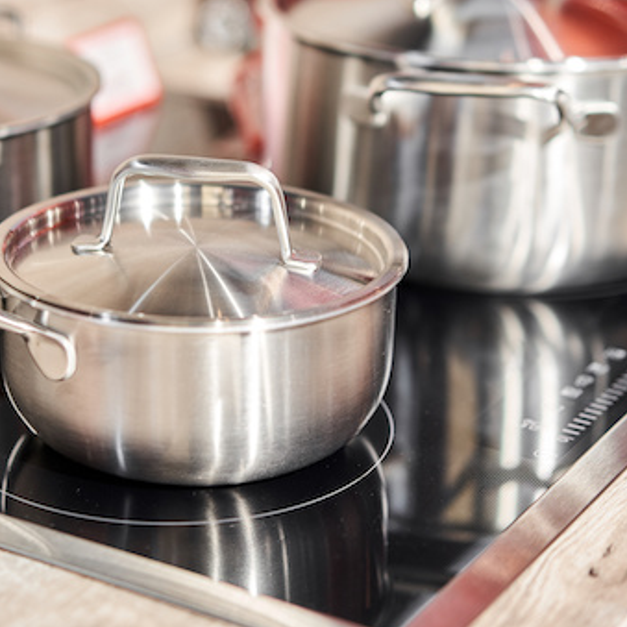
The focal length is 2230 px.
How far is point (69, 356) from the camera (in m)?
0.865
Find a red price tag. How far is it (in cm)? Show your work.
Pixel: (121, 69)
Edge pixels: (108, 24), (132, 111)
Apparent span = sqrt((132 - 108)^2 + (111 - 24)^2) = 90 px
Real span: about 5.4 cm
Distance from the camera = focal length * real span / apparent span = 2230 * 5.4 / 90 = 133.8 cm
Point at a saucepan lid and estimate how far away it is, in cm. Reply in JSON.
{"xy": [505, 2], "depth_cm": 110.7}
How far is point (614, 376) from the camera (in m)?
1.016
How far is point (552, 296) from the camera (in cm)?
109.6
